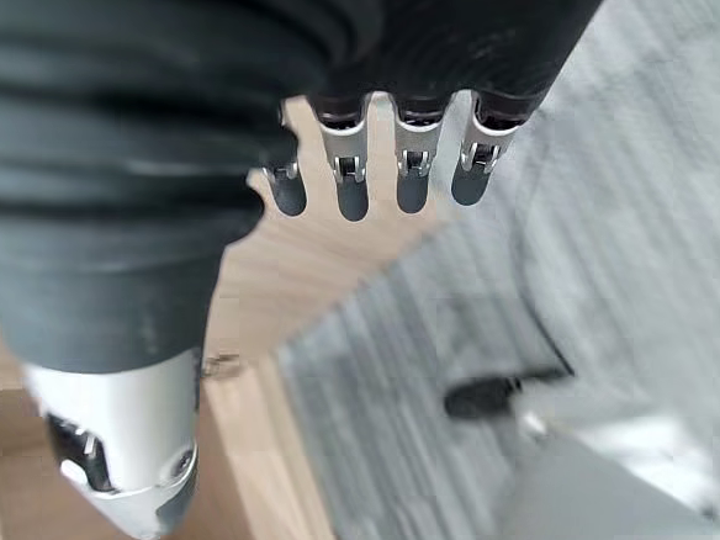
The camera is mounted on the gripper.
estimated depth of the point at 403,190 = 18.6 centimetres
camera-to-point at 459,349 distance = 63.4 centimetres
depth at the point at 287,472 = 63.8 centimetres
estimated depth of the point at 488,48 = 7.2 centimetres
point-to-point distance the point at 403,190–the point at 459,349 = 49.8 centimetres
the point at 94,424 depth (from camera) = 6.3 centimetres
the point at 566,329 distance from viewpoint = 58.6 centimetres
